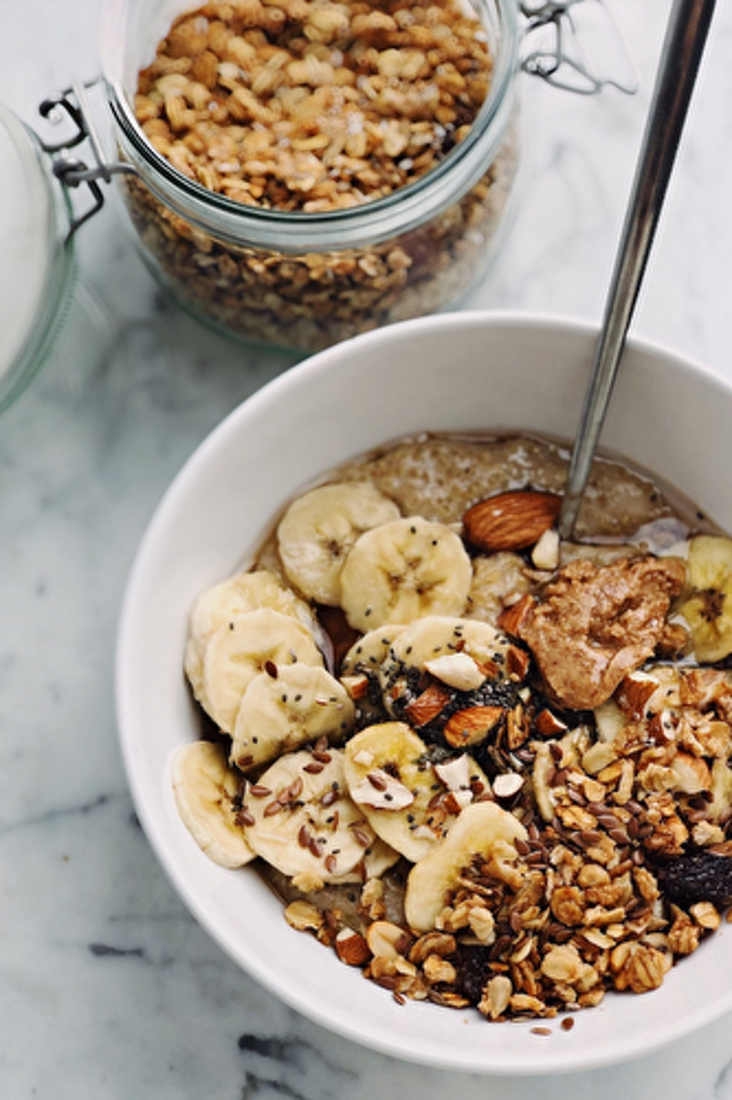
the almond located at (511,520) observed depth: 0.472 metres
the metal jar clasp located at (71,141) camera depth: 0.471 metres
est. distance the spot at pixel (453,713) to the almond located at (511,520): 0.055 metres
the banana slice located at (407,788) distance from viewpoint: 0.443 metres
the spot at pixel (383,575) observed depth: 0.469 metres
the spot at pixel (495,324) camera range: 0.450 metres
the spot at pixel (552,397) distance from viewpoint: 0.471 metres
